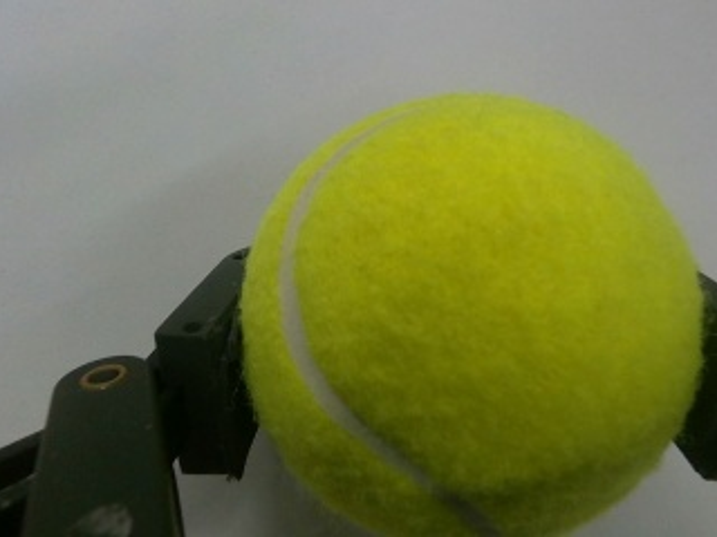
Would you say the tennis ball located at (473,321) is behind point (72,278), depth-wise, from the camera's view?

No

